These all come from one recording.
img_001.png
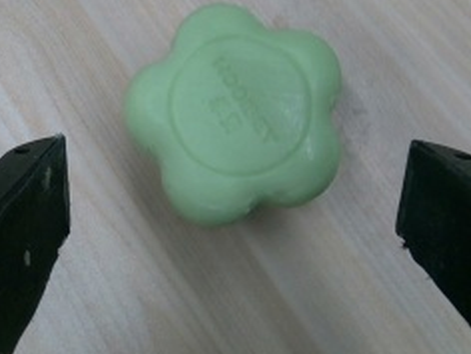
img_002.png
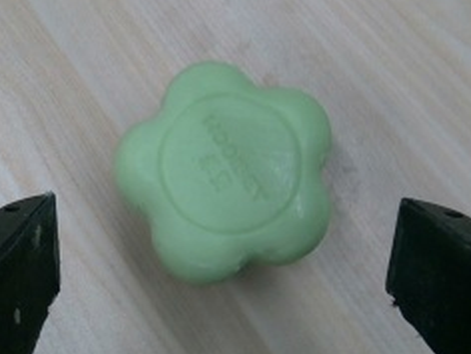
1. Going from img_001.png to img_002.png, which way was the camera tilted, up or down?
up
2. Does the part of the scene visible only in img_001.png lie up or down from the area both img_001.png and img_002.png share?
down
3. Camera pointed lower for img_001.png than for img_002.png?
yes
